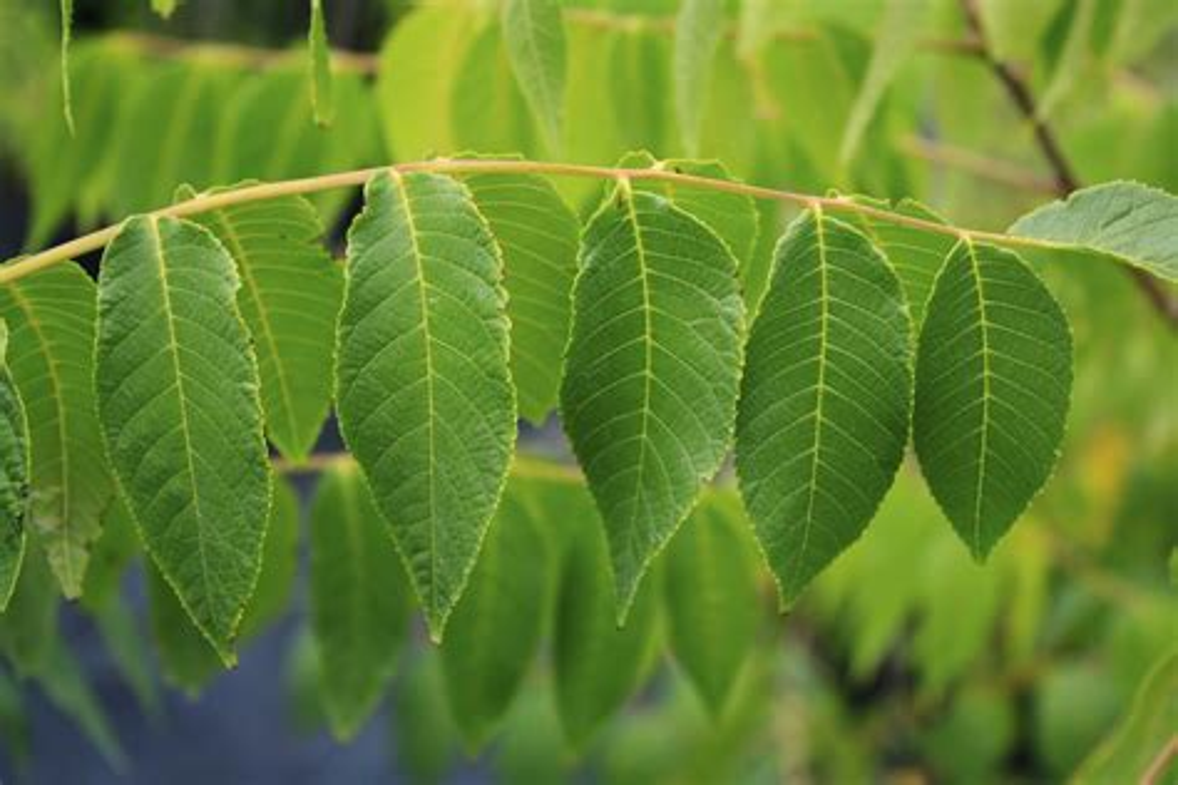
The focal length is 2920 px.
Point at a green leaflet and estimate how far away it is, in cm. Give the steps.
Pixel: (426, 373)
Opposite edges: (416, 175), (441, 637)
Apparent size = sqrt((441 - 416)**2 + (637 - 175)**2) = 463 px
Actual size ~ 8.3 cm
Depth = focal length * actual size / apparent size = 2920 * 8.3 / 463 = 52.3 cm
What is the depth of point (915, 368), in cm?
55.2
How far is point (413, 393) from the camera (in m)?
0.52
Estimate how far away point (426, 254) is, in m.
0.53
